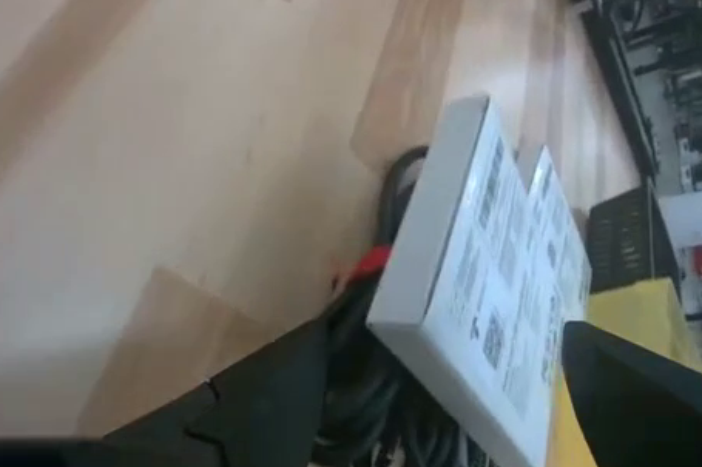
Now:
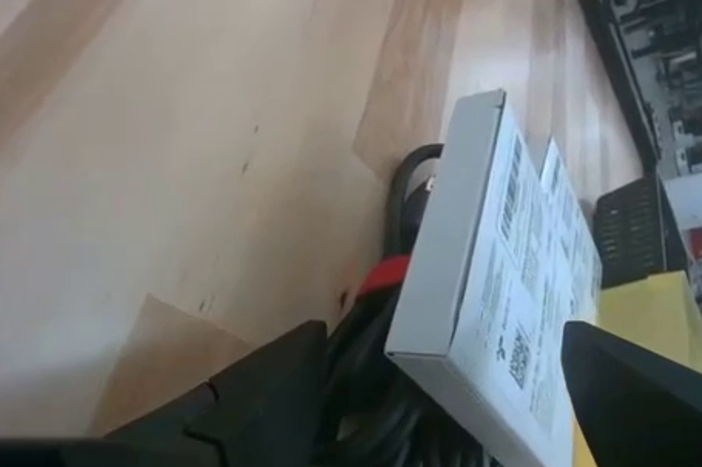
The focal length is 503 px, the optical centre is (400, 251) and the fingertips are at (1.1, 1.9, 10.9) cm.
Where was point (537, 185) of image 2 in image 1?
[521, 186]
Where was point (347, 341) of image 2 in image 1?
[335, 322]
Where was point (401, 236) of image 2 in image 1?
[391, 227]
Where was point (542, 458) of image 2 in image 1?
[515, 438]
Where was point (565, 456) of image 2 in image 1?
[539, 439]
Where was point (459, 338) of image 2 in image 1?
[432, 313]
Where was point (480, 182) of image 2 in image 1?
[460, 178]
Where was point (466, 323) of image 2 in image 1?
[440, 300]
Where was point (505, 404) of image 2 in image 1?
[477, 380]
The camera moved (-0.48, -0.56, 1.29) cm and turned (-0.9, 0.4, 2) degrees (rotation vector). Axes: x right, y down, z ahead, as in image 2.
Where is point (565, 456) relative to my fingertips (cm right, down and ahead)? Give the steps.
Match in image 1: (539, 439)
Lens distortion: small
Corrected for the turn = (539, 439) rotated by (0.9, -0.4, -2) degrees = (541, 425)
Disparity in y = 425 - 456 = -31 px
Pixels from centre = 425 - 251 = 174 px
Depth = (focal length * move down - pixels from centre * move ahead) / disparity = (503 * (-0.56) - 174 * 1.29) / (-31) = (-281.68 - 224.46) / (-31) = -506.14 / (-31) = 16.3 cm
Right of the camera = (x - centre x) * depth / focal length = (565 - 400) * 16.3 / 503 = 5.3 cm
Down from the camera = (y - centre y) * depth / focal length = (456 - 251) * 16.3 / 503 = 6.6 cm
From the fingertips = (right, down, depth) - fingertips = (5.3, 6.6, 16.3) - (1.1, 1.9, 10.9) = (4.2, 4.7, 5.4) cm
Would closing now pinch that exact spot? no
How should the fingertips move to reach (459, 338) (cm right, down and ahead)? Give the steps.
Match in image 1: (432, 313)
Lens distortion: small
Corrected for the turn = (432, 313) rotated by (0.9, -0.4, -2) degrees = (430, 304)
Disparity in y = 304 - 338 = -34 px
Pixels from centre = 304 - 251 = 53 px
Depth = (focal length * move down - pixels from centre * move ahead) / disparity = (503 * (-0.56) - 53 * 1.29) / (-34) = (-281.68 - 68.37) / (-34) = -350.05 / (-34) = 10.3 cm
Right of the camera = (x - centre x) * depth / focal length = (459 - 400) * 10.3 / 503 = 1.2 cm
Down from the camera = (y - centre y) * depth / focal length = (338 - 251) * 10.3 / 503 = 1.8 cm
From the fingertips = (right, down, depth) - fingertips = (1.2, 1.8, 10.3) - (1.1, 1.9, 10.9) = (0.1, -0.1, -0.6) cm
Would closing now pinch that exact spot? yes
